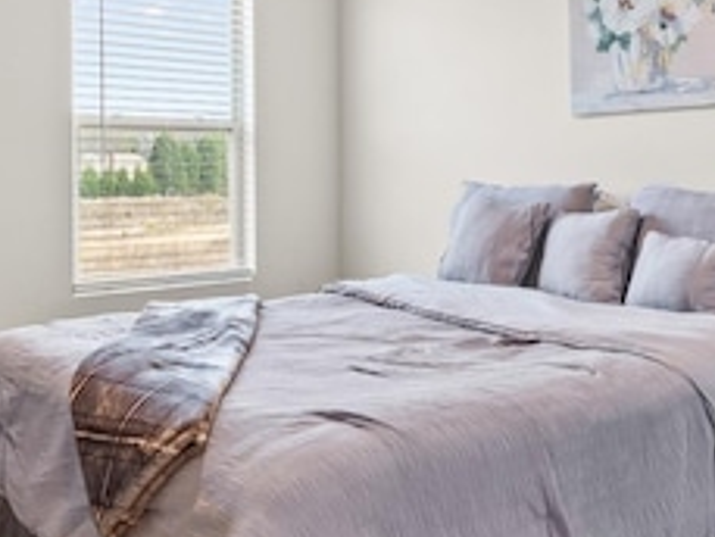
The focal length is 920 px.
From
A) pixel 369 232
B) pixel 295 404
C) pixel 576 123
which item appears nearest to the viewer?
pixel 295 404

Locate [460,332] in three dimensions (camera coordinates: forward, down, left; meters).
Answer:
(2.50, 0.16, -0.28)

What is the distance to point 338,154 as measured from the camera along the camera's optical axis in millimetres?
4772

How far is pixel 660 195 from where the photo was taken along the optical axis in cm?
313

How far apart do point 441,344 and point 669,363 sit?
1.79 ft

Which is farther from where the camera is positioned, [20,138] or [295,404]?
[20,138]

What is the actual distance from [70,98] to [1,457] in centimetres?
209

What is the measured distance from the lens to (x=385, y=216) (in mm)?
4536

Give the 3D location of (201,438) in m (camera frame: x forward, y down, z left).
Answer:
(1.64, 0.29, 0.27)

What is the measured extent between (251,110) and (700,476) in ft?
9.72

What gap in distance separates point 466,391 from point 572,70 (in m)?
2.11

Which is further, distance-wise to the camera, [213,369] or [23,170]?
[23,170]

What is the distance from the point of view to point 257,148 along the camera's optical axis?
4455mm

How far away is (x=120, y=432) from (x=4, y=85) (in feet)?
7.88

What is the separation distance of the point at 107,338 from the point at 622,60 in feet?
7.03

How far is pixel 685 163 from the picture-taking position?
3261mm

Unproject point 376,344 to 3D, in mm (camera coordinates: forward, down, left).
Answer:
(2394, 185, -48)

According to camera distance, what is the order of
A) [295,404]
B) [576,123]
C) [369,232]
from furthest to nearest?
[369,232]
[576,123]
[295,404]

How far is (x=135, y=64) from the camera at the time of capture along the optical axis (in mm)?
4052

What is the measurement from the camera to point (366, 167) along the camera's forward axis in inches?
182

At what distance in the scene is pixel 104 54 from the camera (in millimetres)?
3953

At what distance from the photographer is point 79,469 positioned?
1.87 meters

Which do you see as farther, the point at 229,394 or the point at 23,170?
the point at 23,170
